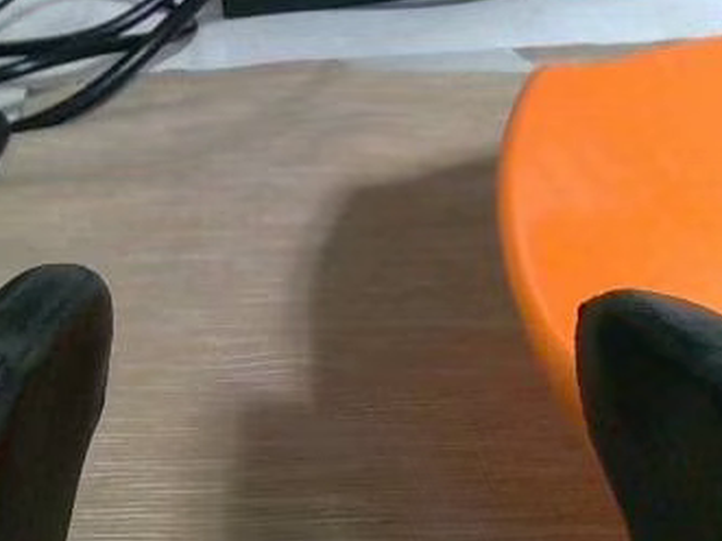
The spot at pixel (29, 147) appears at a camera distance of 28.7 centimeters.
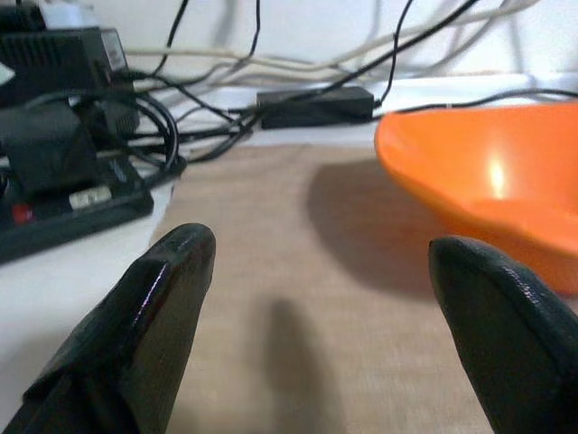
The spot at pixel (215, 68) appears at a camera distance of 43.5 centimeters.
